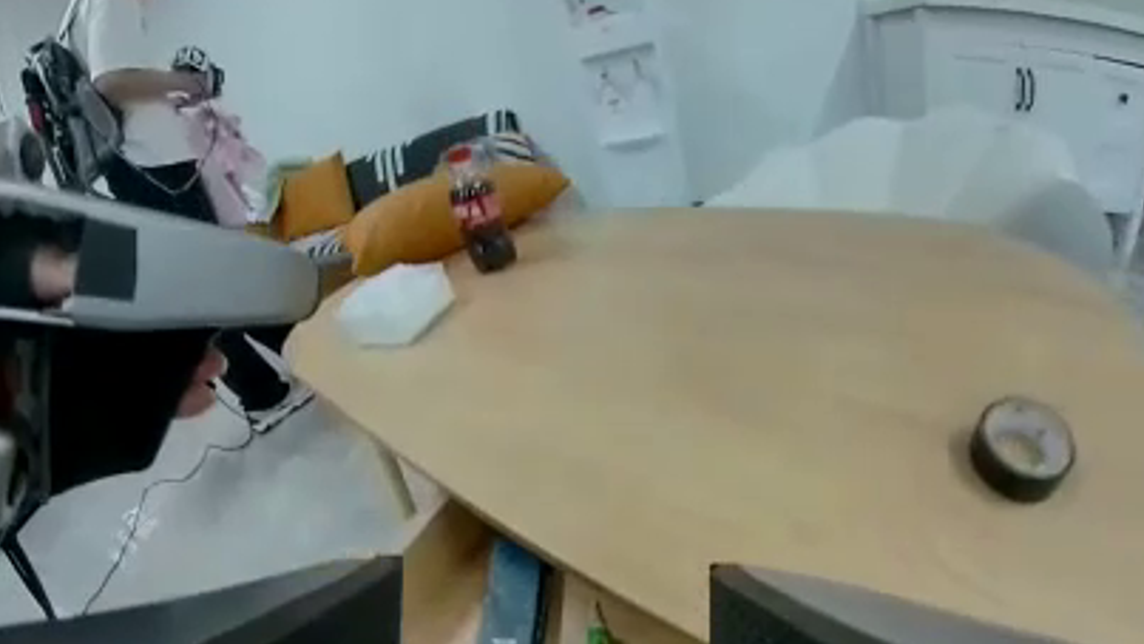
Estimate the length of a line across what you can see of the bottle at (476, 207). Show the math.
Actual span ~ 15.3 cm
Endpoints: (456, 149), (497, 267)
Apparent span = sqrt((497 - 456)**2 + (267 - 149)**2) = 125 px
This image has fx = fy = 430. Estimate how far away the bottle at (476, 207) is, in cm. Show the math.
Depth = focal length * actual span / apparent span = 430 * 15.3 / 125 = 52.6 cm
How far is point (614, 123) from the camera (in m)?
1.33
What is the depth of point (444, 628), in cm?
29.0
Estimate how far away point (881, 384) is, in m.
0.23
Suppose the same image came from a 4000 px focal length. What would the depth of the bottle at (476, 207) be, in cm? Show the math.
Depth = focal length * actual span / apparent span = 4000 * 15.3 / 125 = 489.6 cm
